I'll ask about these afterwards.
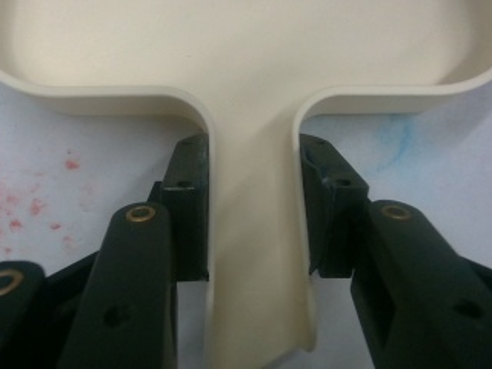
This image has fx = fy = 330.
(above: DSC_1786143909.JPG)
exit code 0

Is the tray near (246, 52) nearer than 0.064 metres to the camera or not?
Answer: No.
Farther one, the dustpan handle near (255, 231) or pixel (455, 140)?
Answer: Pixel (455, 140).
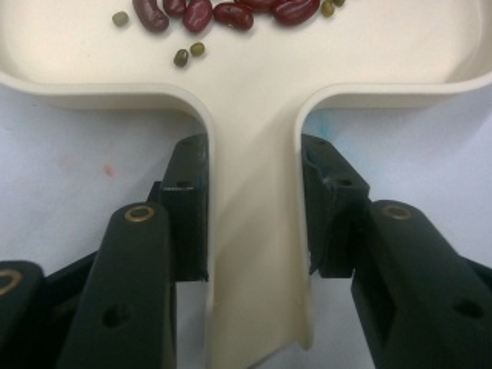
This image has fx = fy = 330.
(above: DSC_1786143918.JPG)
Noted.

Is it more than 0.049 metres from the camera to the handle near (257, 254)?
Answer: Yes.
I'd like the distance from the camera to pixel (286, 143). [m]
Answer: ~0.103 metres.
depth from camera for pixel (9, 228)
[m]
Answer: ~0.103 metres.
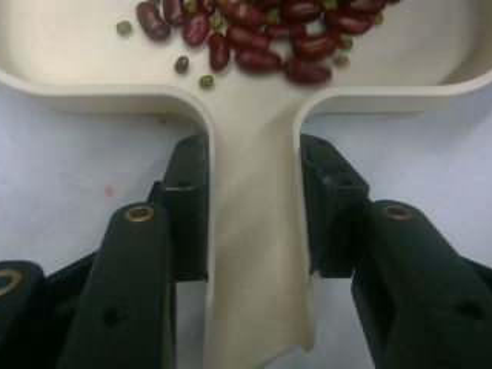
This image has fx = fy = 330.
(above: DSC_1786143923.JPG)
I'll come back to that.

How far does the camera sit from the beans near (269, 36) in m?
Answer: ~0.110 metres.
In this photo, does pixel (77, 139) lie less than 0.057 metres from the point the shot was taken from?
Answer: No.
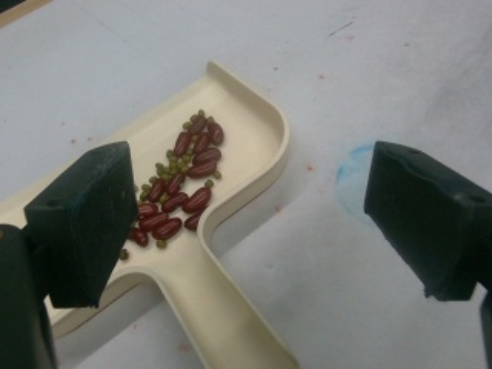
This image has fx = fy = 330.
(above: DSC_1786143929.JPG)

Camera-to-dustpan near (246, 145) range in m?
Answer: ~0.192 metres.
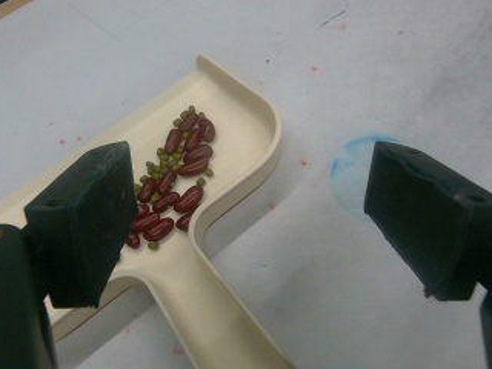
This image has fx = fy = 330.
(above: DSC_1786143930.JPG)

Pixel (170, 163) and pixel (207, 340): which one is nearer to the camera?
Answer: Pixel (207, 340).
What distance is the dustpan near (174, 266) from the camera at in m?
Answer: ~0.153 metres.
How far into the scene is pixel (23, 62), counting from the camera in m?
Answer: ~0.277 metres.
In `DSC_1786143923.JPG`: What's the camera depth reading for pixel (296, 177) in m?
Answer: ~0.094 metres.
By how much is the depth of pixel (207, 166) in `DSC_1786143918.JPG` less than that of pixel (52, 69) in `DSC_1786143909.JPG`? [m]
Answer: 0.024 metres.
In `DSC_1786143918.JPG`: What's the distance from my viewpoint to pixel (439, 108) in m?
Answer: ~0.117 metres.
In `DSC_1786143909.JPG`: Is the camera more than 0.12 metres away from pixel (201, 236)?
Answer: No.
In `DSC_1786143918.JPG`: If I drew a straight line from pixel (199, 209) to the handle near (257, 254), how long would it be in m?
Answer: ~0.033 metres.
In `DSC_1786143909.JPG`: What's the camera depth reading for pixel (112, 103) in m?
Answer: ~0.091 metres.
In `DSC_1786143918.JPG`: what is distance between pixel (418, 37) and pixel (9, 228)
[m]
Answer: ~0.146 metres.
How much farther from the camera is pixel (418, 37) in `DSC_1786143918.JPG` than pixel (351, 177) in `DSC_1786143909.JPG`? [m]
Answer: 0.035 metres.
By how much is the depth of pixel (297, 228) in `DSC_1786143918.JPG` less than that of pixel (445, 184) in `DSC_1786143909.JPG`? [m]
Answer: 0.024 metres.
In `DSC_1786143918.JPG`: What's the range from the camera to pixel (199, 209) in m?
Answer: ~0.070 metres.
